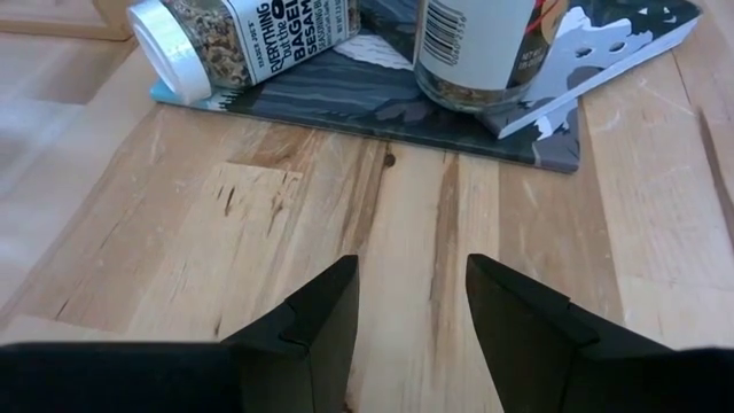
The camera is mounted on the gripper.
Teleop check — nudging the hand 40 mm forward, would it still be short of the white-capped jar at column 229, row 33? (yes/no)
Yes.
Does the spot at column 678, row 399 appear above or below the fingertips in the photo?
Below.
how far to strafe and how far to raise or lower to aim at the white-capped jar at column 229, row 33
73 mm to the left; 73 mm up.
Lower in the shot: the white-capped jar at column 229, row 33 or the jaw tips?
The jaw tips.
